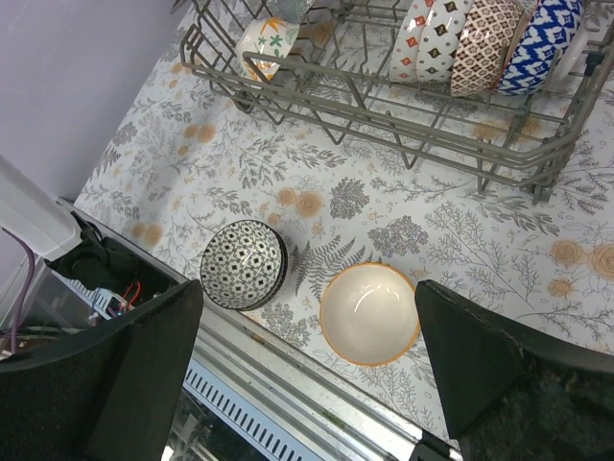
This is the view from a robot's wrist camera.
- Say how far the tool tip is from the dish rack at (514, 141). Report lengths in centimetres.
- About 41.0cm
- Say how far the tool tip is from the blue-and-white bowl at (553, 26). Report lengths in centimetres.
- About 35.7cm
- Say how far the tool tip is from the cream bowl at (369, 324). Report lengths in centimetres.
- About 30.1cm
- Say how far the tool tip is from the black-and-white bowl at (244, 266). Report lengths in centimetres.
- About 33.5cm
